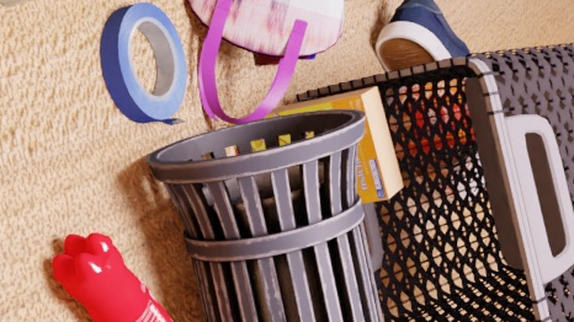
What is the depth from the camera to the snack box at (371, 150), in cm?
96.4
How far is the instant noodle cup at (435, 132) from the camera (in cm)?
129.7
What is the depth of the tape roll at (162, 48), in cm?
86.4
